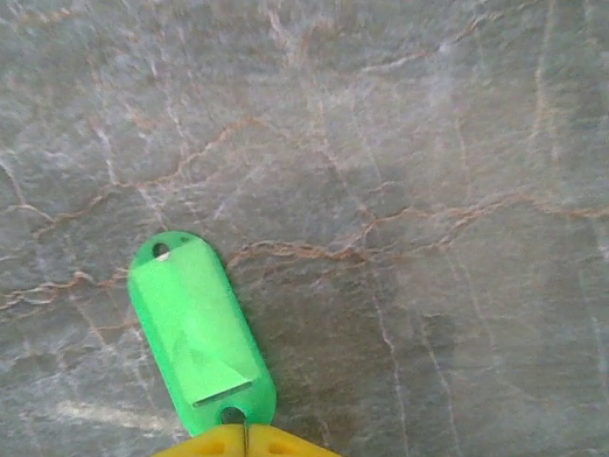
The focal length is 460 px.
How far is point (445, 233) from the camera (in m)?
0.090
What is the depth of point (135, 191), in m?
0.100
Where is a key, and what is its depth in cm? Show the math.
Location: (196, 332)
Edges: (158, 234), (230, 409)
Apparent span = √((230 − 158)² + (409 − 234)²) = 189 px
True span ≈ 4.1 cm
Distance from the camera = focal length × true span ÷ apparent span = 460 × 4.1 ÷ 189 = 10.0 cm
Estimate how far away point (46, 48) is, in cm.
9.9
